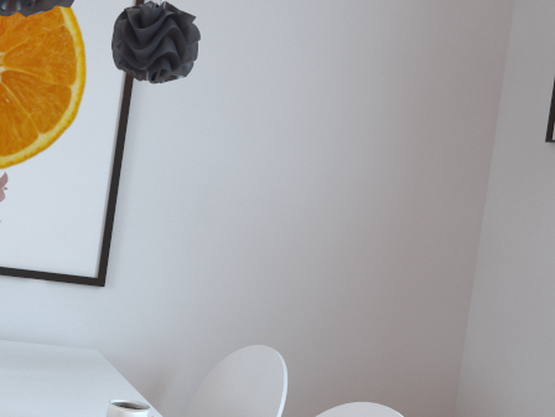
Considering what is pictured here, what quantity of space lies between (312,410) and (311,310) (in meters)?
0.27

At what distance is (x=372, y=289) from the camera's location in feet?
10.1

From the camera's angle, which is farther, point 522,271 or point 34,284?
point 522,271

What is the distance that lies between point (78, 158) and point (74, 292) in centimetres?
35

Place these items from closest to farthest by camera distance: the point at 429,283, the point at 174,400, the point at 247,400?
the point at 247,400 < the point at 174,400 < the point at 429,283

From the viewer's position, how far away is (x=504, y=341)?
3.02 meters

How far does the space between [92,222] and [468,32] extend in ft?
3.85

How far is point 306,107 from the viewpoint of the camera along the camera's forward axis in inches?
118

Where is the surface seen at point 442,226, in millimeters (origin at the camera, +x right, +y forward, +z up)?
(450, 3152, -49)

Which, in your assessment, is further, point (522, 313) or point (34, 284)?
point (522, 313)

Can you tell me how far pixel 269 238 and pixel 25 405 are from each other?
1.07 m

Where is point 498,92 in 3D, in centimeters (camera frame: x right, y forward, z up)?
(61, 318, 32)

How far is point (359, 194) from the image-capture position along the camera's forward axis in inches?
120

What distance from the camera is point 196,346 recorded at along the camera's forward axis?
9.59 feet

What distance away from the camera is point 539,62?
303cm

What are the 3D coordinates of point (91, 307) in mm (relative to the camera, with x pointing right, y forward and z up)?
(-481, 2817, -256)

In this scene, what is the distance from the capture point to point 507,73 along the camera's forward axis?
3.17 meters

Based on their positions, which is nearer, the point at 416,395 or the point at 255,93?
the point at 255,93

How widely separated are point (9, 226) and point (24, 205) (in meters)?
0.07

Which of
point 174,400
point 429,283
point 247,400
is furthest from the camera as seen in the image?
point 429,283

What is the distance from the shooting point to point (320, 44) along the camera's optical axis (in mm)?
2989

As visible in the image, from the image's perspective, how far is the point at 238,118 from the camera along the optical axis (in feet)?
9.59

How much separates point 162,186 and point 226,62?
367mm
